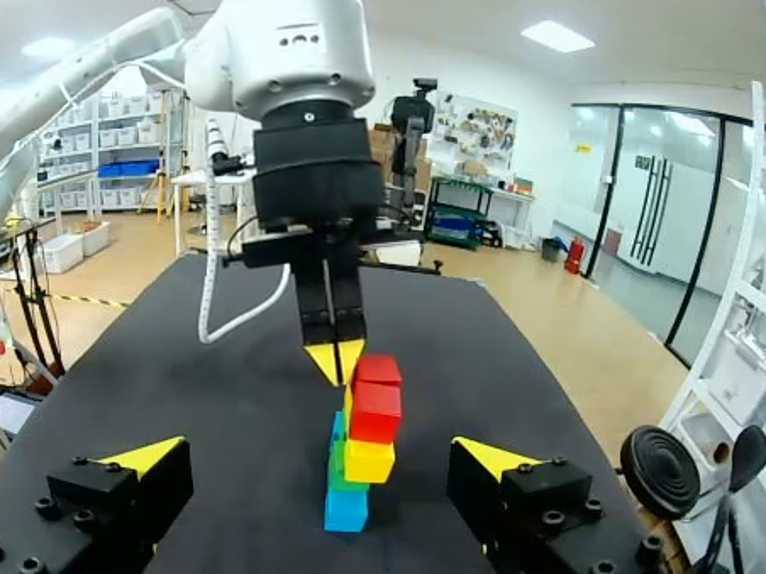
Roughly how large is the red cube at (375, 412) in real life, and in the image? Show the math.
Physical span: about 3.9 cm
Opposite edges: (372, 442), (379, 385)
Apparent span = sqrt((379 - 372)^2 + (442 - 385)^2) = 57 px
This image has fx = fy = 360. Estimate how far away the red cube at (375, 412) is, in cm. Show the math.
Distance from the camera = focal length * physical span / apparent span = 360 * 3.9 / 57 = 24.6 cm
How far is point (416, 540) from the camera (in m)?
0.24
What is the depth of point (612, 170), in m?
2.99
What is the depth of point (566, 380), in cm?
175.9
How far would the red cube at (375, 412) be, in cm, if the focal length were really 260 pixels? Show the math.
Distance from the camera = focal length * physical span / apparent span = 260 * 3.9 / 57 = 17.8 cm
